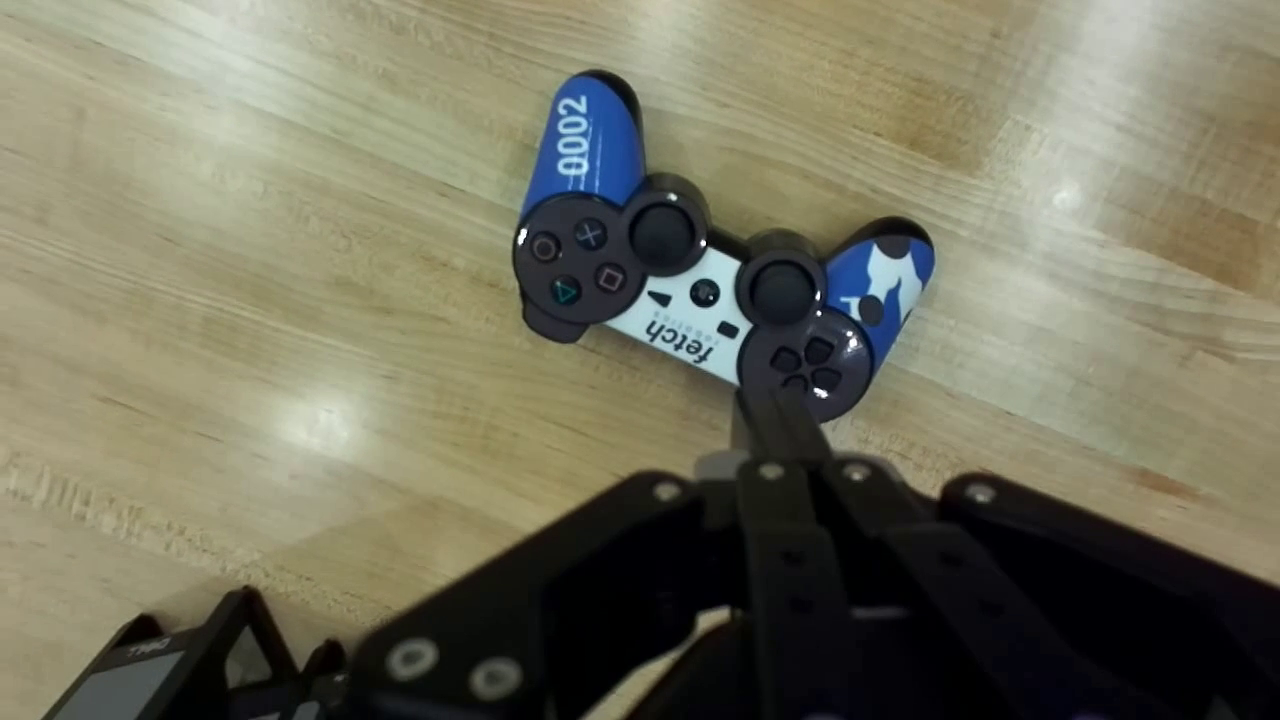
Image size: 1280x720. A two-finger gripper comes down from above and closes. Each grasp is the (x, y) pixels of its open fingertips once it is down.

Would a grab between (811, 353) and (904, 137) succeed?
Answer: No

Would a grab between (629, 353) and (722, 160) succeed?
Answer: Yes

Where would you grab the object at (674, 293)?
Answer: [[657, 366], [743, 192]]

